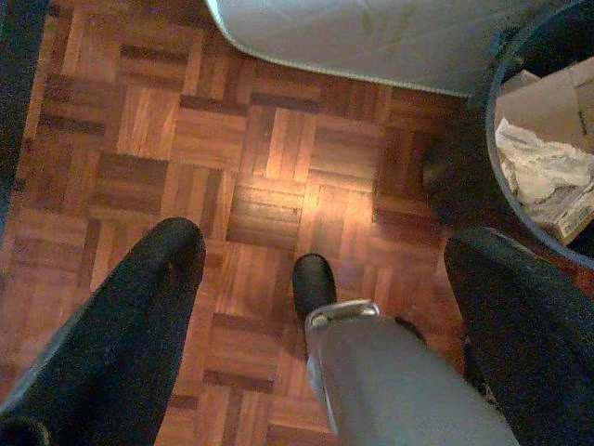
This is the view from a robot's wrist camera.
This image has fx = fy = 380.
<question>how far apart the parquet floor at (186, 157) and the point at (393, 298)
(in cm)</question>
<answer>approx. 43.8 centimeters</answer>
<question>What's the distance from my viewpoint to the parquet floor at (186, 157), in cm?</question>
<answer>approx. 66.3 centimeters</answer>
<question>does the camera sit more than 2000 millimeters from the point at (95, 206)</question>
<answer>nope</answer>
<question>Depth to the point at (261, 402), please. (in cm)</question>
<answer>approx. 64.8 centimeters</answer>
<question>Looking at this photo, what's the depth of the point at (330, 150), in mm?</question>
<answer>approx. 666 millimeters</answer>
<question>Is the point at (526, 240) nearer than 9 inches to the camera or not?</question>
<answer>nope</answer>
